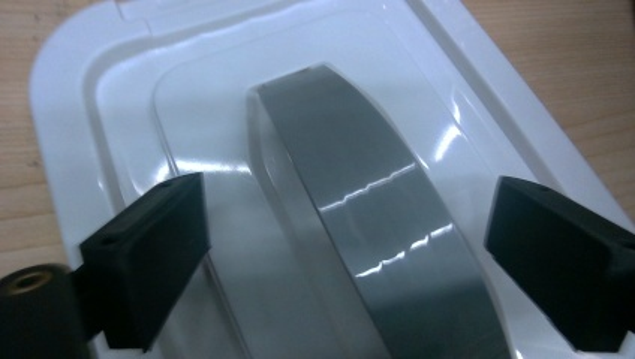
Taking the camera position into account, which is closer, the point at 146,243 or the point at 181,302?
the point at 146,243

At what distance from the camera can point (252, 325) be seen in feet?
0.350

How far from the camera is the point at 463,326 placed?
6.3 cm

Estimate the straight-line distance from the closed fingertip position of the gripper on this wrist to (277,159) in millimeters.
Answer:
31

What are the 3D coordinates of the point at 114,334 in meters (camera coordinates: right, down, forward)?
(-0.040, 0.031, 0.064)

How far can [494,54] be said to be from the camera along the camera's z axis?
0.149m

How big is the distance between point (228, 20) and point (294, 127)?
86 millimetres

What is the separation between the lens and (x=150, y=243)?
0.221 ft

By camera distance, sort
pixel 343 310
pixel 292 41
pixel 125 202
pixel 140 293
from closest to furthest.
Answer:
pixel 140 293, pixel 343 310, pixel 125 202, pixel 292 41

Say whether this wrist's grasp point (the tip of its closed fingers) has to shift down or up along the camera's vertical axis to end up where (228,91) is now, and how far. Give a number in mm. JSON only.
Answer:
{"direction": "up", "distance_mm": 43}

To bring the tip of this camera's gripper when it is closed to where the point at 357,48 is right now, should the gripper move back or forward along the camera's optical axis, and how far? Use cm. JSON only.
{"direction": "forward", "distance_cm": 3.0}

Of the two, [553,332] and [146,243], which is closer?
[146,243]

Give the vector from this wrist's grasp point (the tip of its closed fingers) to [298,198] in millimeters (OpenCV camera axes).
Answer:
(-16, -1, 6)

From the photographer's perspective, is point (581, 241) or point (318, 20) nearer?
point (581, 241)

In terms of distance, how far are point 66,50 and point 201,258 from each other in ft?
0.367

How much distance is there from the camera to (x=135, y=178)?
11.8cm

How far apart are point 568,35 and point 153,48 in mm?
193

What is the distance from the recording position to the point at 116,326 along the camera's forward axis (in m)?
0.063

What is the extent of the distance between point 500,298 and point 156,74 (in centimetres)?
14.9

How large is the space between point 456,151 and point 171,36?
0.129 meters

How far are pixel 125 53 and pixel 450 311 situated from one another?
0.150 metres

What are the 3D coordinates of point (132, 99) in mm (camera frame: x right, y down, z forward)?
(-73, -32, 128)

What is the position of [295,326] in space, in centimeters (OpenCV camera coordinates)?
(-0.7, 4.7, 10.4)

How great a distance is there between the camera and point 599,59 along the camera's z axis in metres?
0.153

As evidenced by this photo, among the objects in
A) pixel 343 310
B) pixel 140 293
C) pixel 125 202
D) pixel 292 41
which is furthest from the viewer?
pixel 292 41

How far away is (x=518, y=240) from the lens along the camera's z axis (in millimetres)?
82

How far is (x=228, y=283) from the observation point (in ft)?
0.346
